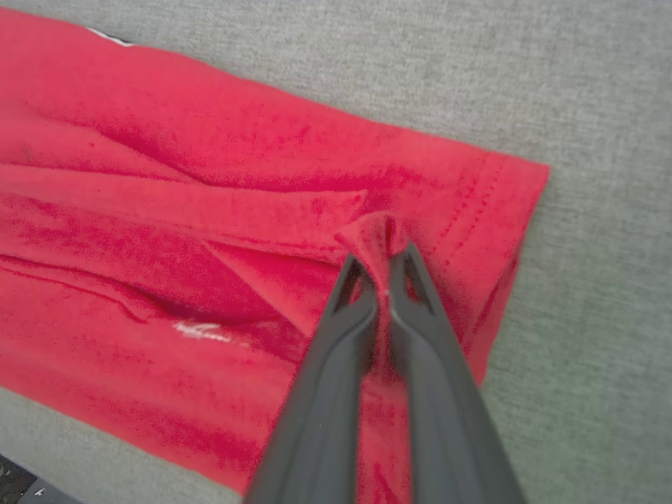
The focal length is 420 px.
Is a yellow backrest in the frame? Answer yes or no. no
Depth estimate for the hem located at (x=517, y=222), please. Tell me briefly. (Use "not visible" if it's out of view.) I'd estimate 0.118 m.
